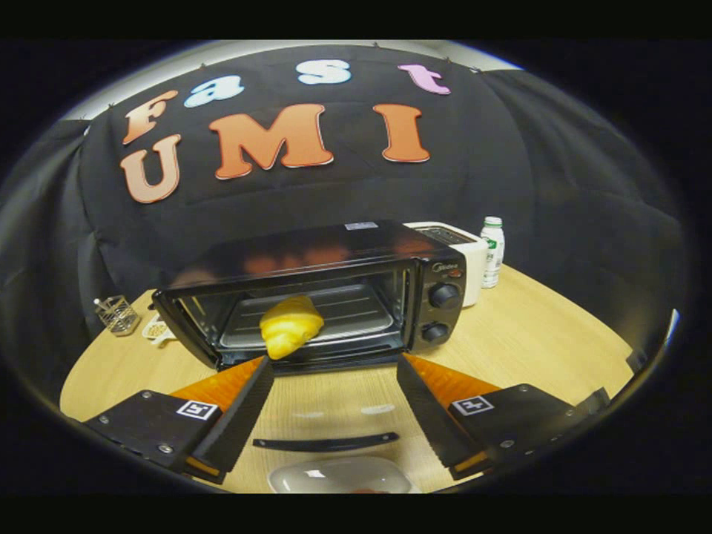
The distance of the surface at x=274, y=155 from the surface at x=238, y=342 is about 64.0 cm.
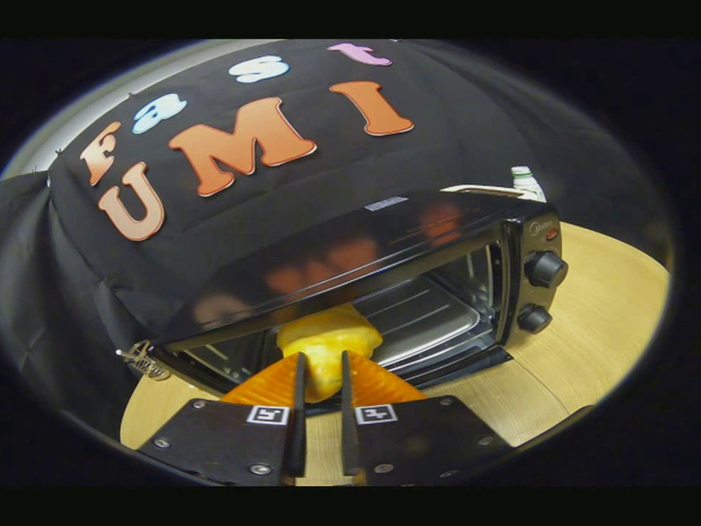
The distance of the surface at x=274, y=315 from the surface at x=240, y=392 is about 5.9 cm.
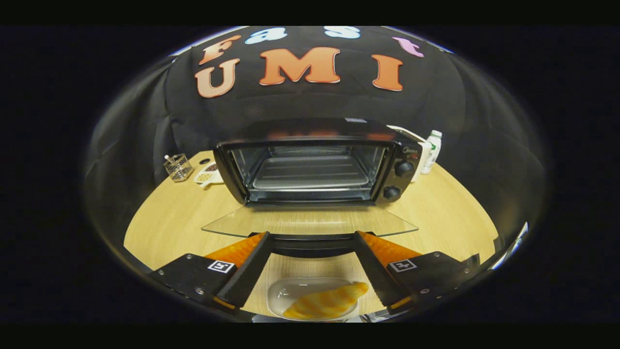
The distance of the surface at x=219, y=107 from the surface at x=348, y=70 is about 71.1 cm.
